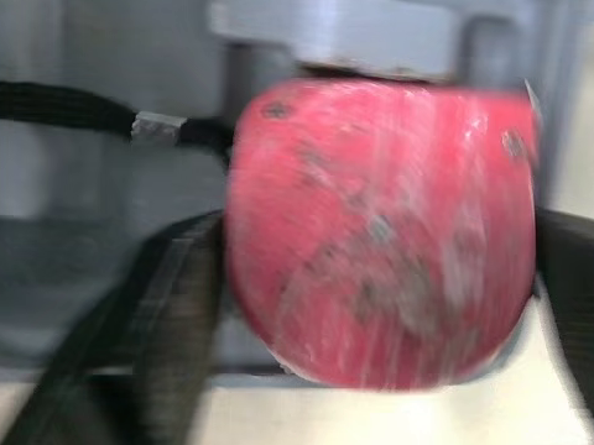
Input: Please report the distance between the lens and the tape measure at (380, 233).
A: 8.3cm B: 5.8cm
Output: A: 8.3cm
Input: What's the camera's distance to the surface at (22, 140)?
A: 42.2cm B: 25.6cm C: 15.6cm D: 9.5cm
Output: D: 9.5cm
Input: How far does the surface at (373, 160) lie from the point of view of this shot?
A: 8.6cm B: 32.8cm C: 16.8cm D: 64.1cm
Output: A: 8.6cm
